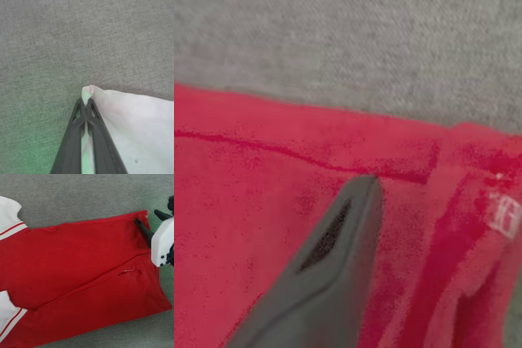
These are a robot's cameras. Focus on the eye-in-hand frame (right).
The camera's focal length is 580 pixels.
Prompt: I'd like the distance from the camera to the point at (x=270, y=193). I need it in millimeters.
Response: That's 130mm.

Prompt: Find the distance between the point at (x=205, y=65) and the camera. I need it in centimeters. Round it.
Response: 15cm from the camera.

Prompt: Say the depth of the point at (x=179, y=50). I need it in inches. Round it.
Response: Depth: 6in.

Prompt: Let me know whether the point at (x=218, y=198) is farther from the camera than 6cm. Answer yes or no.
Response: Yes

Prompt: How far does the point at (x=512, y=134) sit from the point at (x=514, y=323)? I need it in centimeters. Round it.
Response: 4cm or so.

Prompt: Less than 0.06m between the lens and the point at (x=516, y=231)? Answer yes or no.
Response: No

